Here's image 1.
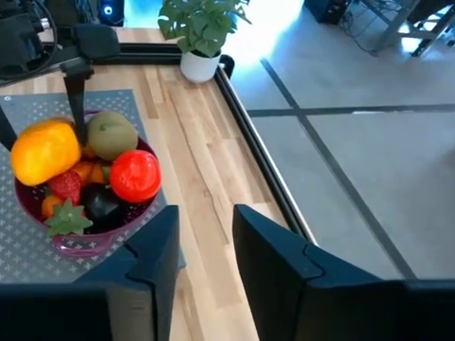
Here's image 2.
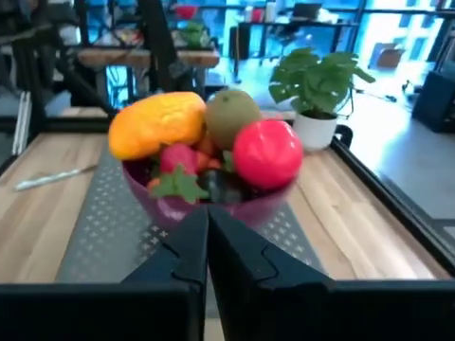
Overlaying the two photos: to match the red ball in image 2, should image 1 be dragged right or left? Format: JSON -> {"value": "right"}
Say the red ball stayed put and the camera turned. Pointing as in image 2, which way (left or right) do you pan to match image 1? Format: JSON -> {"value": "right"}
